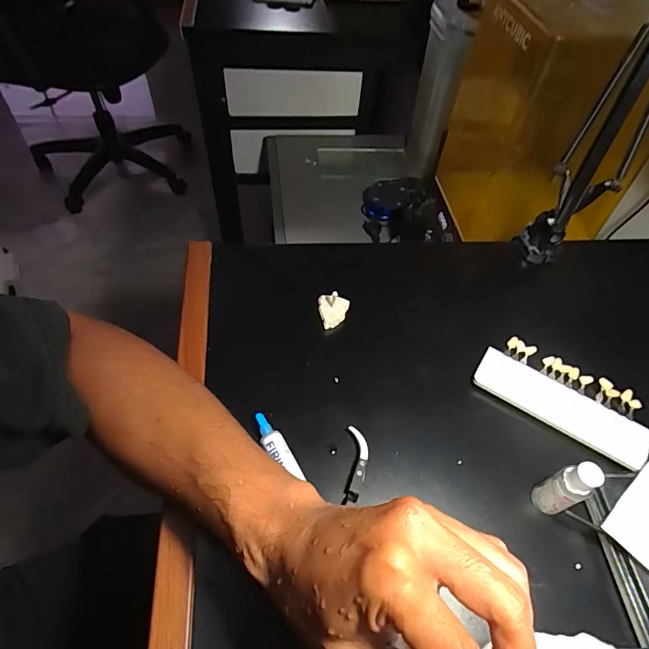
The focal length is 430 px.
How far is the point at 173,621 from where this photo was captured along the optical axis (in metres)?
0.257

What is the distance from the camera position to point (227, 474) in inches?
9.53

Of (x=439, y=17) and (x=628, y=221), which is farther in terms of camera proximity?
(x=439, y=17)

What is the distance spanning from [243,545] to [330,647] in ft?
0.222

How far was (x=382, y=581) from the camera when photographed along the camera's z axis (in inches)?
6.31

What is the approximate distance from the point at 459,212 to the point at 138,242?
1.304 metres

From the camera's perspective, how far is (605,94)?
0.381 metres

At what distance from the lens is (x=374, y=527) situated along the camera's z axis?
0.593 ft

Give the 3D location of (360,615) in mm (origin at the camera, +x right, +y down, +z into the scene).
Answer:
(15, 117, 165)

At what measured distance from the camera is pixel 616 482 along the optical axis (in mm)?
313

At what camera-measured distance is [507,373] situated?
38.9cm

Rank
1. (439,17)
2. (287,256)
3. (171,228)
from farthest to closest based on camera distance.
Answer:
(171,228)
(439,17)
(287,256)

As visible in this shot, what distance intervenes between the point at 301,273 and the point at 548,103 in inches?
14.21

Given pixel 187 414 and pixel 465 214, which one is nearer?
pixel 187 414

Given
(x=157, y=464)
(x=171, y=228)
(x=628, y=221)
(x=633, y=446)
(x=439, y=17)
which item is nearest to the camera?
(x=157, y=464)

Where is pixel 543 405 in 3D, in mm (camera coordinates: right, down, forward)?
(193, 72, 369)

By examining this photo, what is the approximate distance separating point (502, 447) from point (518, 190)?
1.438 ft

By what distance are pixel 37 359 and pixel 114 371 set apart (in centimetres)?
4.4

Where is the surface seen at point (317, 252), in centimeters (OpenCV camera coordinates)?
(-0.8, -8.1, 49.5)

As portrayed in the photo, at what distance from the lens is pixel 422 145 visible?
0.918 m

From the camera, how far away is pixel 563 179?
0.421 metres

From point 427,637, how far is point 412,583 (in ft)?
0.066

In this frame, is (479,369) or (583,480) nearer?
(583,480)
